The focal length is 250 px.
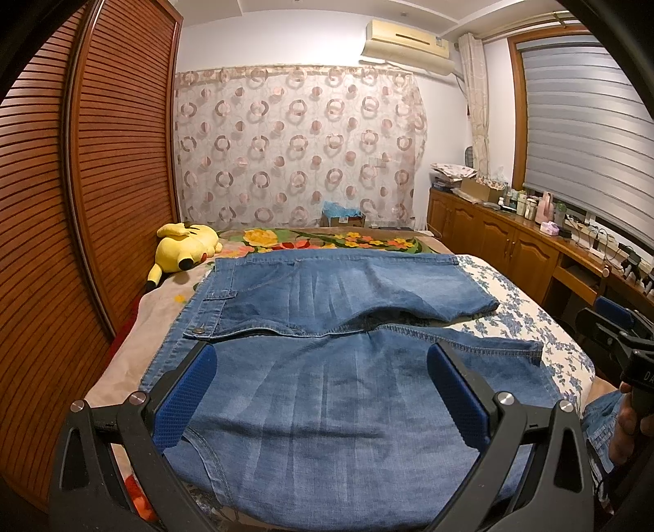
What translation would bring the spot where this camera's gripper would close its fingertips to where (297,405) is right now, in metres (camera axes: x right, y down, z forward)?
(-0.019, 0.079, 0.072)

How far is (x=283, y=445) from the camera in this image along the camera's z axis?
16.9 cm

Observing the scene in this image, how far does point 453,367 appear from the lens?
81mm

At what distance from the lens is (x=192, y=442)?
0.157 m

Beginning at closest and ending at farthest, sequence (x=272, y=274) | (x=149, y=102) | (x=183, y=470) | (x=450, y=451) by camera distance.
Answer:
(x=183, y=470) → (x=450, y=451) → (x=272, y=274) → (x=149, y=102)

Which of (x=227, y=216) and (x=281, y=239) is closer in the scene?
(x=281, y=239)

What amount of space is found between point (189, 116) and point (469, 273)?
85.66 inches

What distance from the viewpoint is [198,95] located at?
1.502 m

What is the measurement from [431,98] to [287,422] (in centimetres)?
246.0

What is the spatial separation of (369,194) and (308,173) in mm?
540

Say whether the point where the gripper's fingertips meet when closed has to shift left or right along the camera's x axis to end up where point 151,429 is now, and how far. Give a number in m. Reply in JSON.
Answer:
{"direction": "left", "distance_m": 0.049}

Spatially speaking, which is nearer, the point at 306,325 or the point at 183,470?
the point at 183,470

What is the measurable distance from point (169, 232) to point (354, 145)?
1.579 meters

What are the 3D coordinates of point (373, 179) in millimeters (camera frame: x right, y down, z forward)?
(450, -805, 2001)

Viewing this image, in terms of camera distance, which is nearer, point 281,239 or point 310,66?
point 281,239

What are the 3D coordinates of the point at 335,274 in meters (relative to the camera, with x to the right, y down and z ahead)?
(0.028, -0.002, 0.448)

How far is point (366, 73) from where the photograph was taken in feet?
5.160

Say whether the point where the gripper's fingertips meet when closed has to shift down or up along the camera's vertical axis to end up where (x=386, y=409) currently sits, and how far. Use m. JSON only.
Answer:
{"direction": "down", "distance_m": 0.083}

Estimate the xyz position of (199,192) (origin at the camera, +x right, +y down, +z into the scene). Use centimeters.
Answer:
(-100.5, -68.9, 188.2)

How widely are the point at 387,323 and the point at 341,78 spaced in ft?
6.810

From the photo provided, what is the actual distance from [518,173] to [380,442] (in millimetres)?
2131

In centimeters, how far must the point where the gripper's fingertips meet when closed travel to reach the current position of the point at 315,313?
21.1

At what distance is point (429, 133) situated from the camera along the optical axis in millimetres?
1845

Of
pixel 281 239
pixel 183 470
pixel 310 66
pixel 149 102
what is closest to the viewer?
pixel 183 470

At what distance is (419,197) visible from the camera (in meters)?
2.114

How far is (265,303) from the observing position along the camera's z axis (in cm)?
36.0

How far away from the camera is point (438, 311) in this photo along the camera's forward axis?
33.9 centimetres
